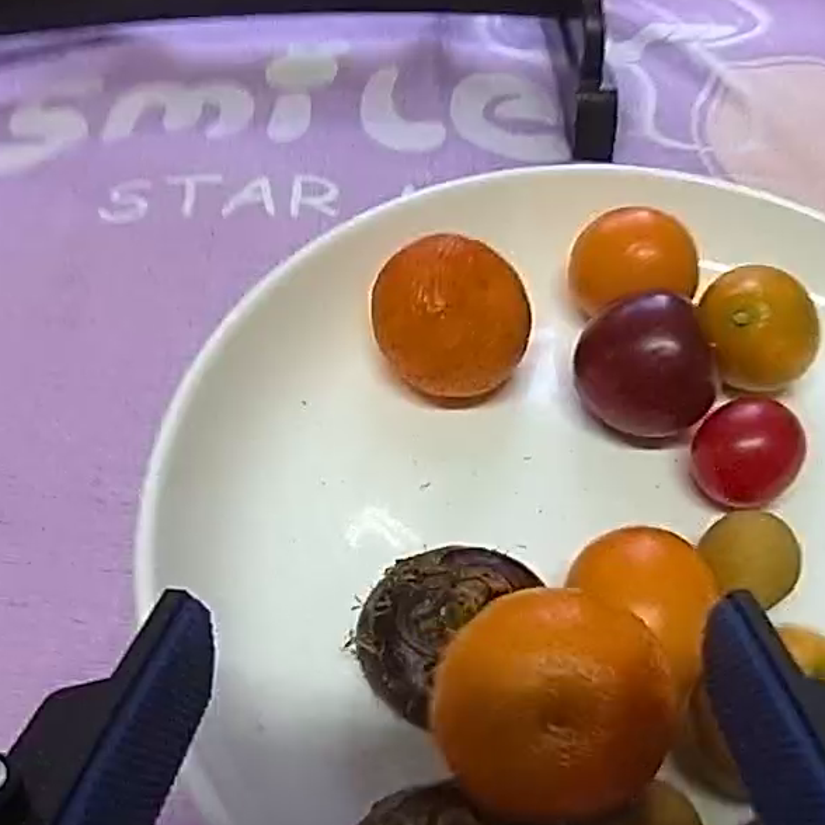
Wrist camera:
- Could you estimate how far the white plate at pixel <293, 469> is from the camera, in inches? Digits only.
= 8.6
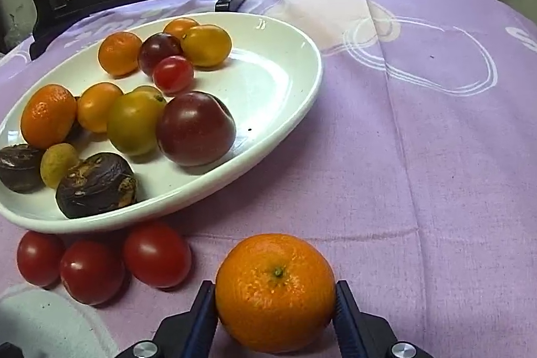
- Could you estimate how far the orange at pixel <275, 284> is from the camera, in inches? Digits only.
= 4.0
